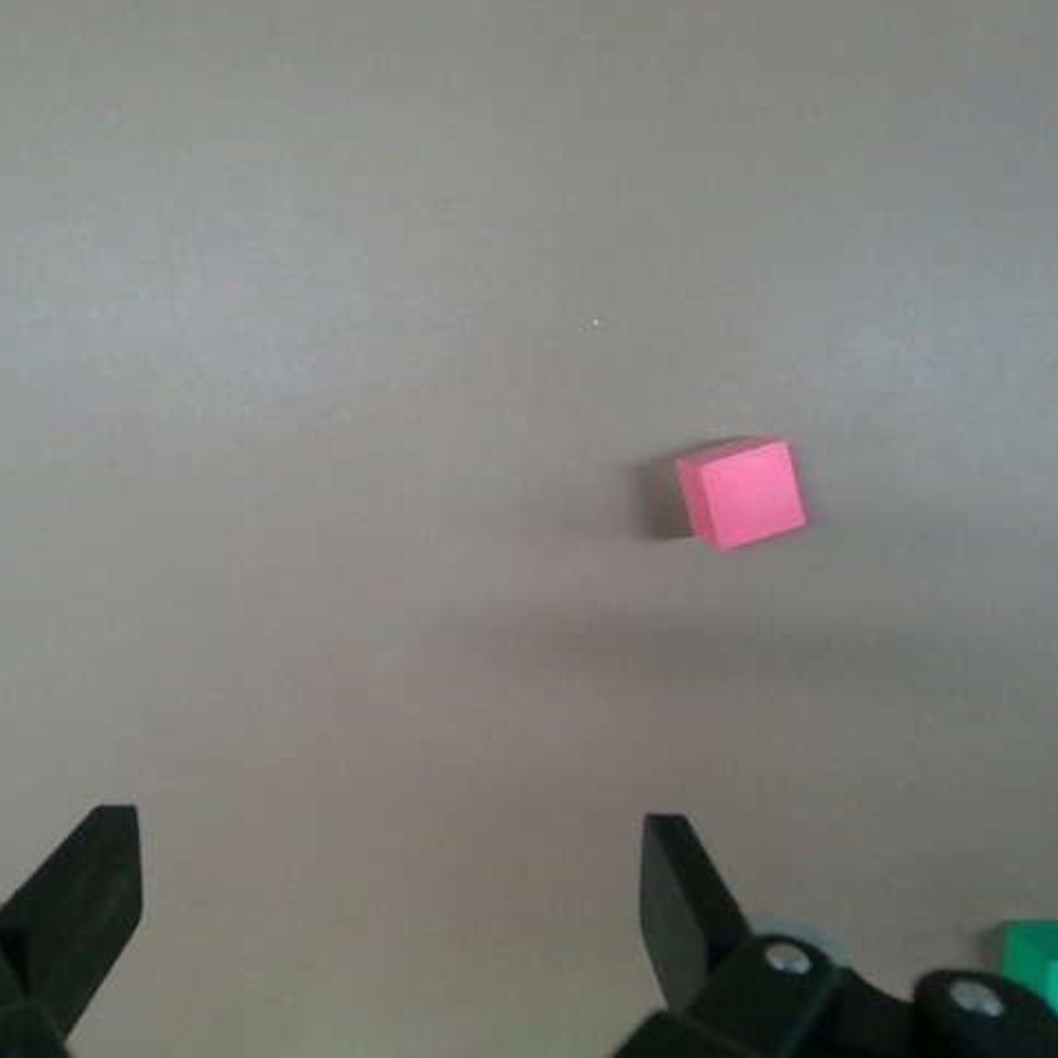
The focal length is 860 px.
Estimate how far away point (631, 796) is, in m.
0.660
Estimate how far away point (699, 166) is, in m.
0.586
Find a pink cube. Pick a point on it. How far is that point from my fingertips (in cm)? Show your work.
Where the fingertips would meet: pixel (391, 861), depth ≈ 16.4 cm
Pink cube: pixel (739, 483), depth ≈ 56.1 cm
Ahead = object depth − fingertip depth = 56.1 − 16.4 = 39.7 cm
Right of the fingertips ≈ 20.4 cm
Down from the fingertips ≈ -9.8 cm
Straight-line distance = √(ahead² + right² + down²) = √(39.7² + 20.4² + (-9.8)²) = 45.7 cm
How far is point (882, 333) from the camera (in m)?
0.604
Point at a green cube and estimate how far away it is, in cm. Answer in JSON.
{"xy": [1048, 957], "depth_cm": 63.6}
